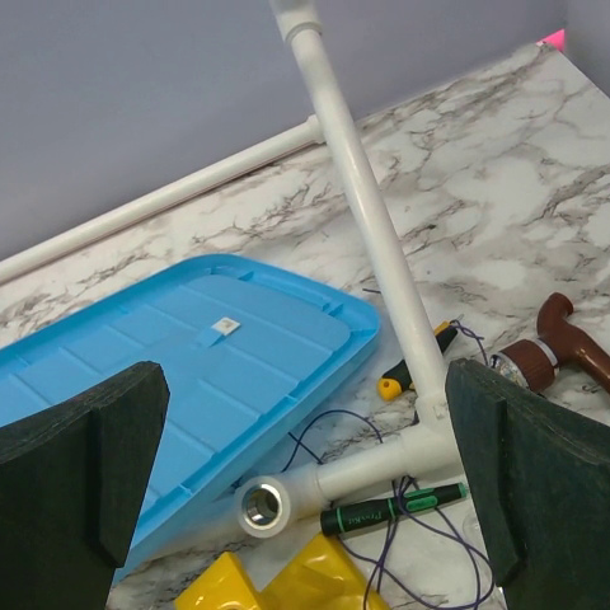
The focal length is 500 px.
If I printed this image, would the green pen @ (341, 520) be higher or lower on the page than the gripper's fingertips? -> The green pen @ (341, 520) is lower in the image.
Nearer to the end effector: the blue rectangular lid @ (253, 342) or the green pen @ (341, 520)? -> Closest is the green pen.
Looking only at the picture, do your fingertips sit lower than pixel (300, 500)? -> No.
